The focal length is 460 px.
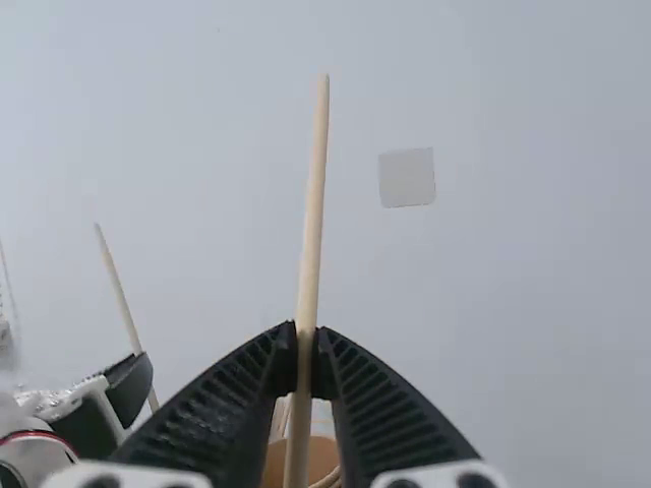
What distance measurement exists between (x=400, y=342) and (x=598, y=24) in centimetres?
35.6

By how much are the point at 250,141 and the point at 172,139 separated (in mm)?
93

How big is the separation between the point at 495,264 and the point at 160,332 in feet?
1.280

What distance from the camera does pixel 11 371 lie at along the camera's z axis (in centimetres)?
59.6

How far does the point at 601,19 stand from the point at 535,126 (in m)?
0.105

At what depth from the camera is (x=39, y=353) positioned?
584mm

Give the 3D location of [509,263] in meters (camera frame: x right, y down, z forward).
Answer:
(0.174, 0.019, 0.462)

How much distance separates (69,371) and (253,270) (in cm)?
28.0

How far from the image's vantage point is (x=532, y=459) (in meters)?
0.481

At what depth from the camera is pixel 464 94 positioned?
1.474 ft

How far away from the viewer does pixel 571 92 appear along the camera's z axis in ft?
1.406

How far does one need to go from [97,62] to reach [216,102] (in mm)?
153

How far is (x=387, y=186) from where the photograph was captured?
1.566 ft

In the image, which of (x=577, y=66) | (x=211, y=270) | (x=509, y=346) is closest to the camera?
(x=577, y=66)

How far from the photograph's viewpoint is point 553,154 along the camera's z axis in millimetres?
440

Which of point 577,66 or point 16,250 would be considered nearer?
point 577,66

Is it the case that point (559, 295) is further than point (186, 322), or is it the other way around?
point (186, 322)

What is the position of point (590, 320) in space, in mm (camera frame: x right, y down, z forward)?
(250, 75, 452)

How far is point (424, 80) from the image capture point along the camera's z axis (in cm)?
45.6

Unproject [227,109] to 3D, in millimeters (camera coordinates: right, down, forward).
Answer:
(-118, -148, 503)

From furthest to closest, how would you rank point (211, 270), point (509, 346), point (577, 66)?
point (211, 270)
point (509, 346)
point (577, 66)

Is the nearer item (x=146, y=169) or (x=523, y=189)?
(x=523, y=189)

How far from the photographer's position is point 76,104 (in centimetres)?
53.9
